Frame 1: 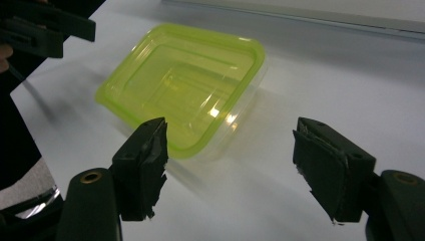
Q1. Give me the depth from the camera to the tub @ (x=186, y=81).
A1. Roughly 249 mm

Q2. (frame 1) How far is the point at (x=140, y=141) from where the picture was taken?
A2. Roughly 80 mm

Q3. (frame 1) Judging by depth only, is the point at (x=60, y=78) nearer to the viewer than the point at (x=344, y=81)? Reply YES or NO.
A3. NO

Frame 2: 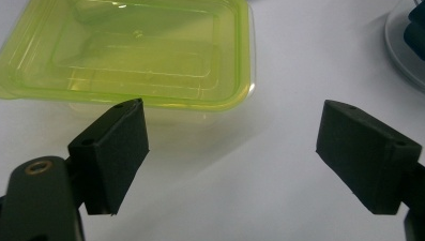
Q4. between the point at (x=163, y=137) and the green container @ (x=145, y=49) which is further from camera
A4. The green container @ (x=145, y=49)

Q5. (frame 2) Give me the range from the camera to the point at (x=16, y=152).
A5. Roughly 164 mm

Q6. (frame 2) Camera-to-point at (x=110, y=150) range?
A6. Roughly 77 mm

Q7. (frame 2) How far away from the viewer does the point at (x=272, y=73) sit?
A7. Roughly 211 mm

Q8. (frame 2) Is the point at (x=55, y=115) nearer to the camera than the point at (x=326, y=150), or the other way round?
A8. The point at (x=326, y=150)

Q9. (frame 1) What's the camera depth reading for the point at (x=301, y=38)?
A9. Roughly 219 mm

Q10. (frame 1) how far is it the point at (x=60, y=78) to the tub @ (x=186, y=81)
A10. Roughly 271 mm

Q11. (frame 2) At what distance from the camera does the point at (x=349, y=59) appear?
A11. Roughly 226 mm

